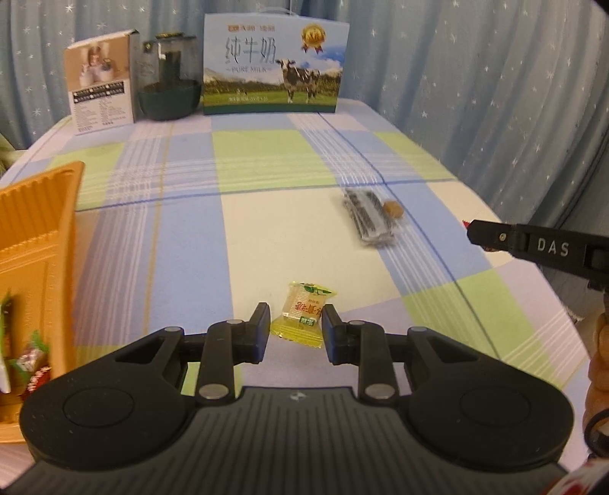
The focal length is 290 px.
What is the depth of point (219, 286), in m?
0.229
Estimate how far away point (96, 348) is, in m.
0.167
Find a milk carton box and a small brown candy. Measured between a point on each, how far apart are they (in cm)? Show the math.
Milk carton box: at (274, 65), depth ≈ 45.9 cm
Small brown candy: at (393, 209), depth ≈ 32.1 cm
Gap in the image plane ≈ 33.1 cm
Depth gap = 45.9 - 32.1 = 13.8 cm
Straight-line distance = √(gap in the image plane² + depth gap²) = √(33.1² + 13.8²) = 35.9 cm
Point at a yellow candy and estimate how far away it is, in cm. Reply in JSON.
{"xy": [303, 314], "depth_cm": 15.0}
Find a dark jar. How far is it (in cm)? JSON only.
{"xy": [169, 76], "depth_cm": 42.2}
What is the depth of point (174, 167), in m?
0.346
